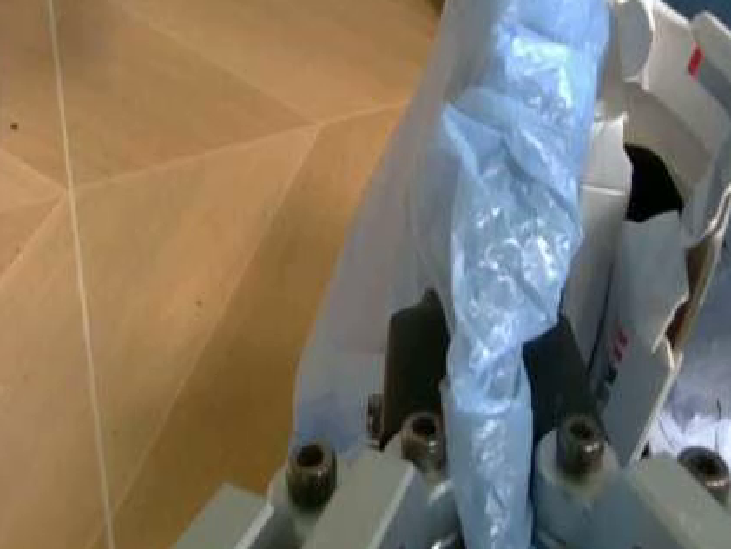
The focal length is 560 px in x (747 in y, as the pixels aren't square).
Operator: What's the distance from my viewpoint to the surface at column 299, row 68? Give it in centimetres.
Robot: 53.2
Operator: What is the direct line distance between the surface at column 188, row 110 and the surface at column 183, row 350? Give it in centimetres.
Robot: 16.9
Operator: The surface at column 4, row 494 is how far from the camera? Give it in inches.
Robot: 15.0
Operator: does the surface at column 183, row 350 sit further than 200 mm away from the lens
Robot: Yes.
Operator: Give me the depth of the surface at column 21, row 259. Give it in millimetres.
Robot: 443
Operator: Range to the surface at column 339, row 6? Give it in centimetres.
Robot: 56.7
